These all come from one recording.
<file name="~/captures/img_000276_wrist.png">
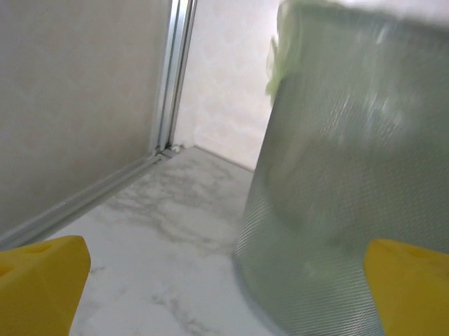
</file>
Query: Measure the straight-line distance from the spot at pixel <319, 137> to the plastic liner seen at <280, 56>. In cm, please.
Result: ~8.7cm
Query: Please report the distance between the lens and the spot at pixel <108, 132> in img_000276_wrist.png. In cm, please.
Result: I'd estimate 44.8cm.
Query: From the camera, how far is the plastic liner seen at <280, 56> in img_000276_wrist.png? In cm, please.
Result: Its depth is about 23.4cm.
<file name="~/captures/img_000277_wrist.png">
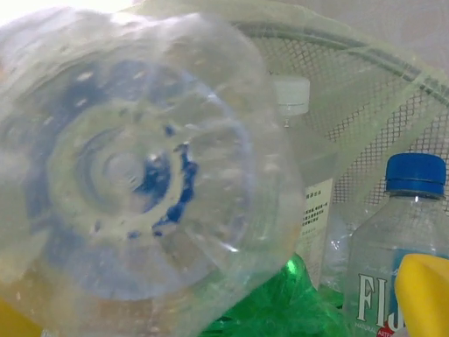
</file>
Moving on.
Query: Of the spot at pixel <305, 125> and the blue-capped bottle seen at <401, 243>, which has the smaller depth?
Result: Pretty sure it's the blue-capped bottle seen at <401, 243>.
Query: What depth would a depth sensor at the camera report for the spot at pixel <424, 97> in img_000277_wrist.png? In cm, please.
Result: About 19.0cm from the camera.
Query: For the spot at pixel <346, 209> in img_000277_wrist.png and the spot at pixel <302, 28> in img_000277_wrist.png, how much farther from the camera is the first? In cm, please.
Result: Roughly 8.6cm.
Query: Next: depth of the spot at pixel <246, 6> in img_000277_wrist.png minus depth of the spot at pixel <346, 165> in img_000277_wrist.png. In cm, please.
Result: Something like -7.6cm.
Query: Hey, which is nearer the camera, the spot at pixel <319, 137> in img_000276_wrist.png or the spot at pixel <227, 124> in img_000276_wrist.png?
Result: The spot at pixel <319, 137> in img_000276_wrist.png is in front.
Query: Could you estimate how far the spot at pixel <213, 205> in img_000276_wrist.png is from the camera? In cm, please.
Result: The spot at pixel <213, 205> in img_000276_wrist.png sits about 43.3cm away.
